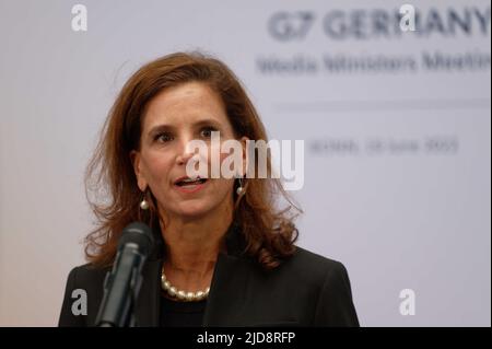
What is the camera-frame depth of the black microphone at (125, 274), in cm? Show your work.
Edge pixels: (140, 222), (112, 327)
True size across the line of sight ≈ 13.0 cm
Apparent size = √((140 − 112)² + (327 − 222)²) = 109 px
Focal length ≈ 2990 px
Depth = focal length × true size ÷ apparent size = 2990 × 13.0 ÷ 109 = 356.6 cm
